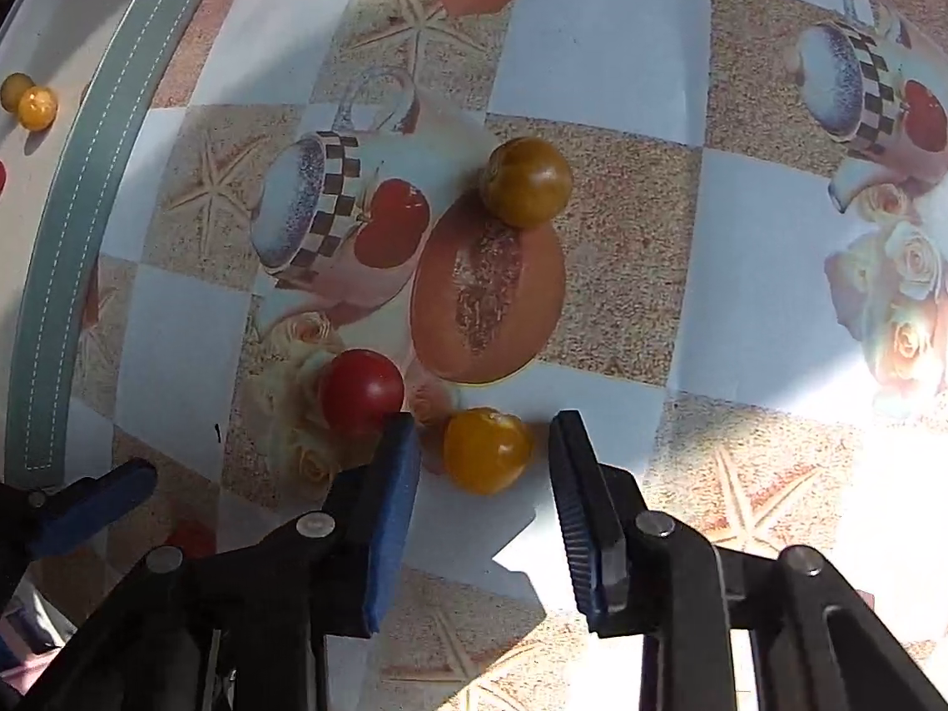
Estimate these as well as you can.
Relative to the white shallow box at [94, 26], where is the red tomato at [362, 390] along the camera's left/right, up/down and forward/back axes?
right by 0.197m, down by 0.182m, back by 0.080m
In camera terms, the target is the white shallow box at [94, 26]: what left/right, up/down and forward/back move should the yellow tomato at [487, 446] make to get there?
left by 0.228m, up by 0.194m, forward by 0.086m
Is the yellow tomato at [487, 446] under 0.04m across? Reply YES or NO.
YES
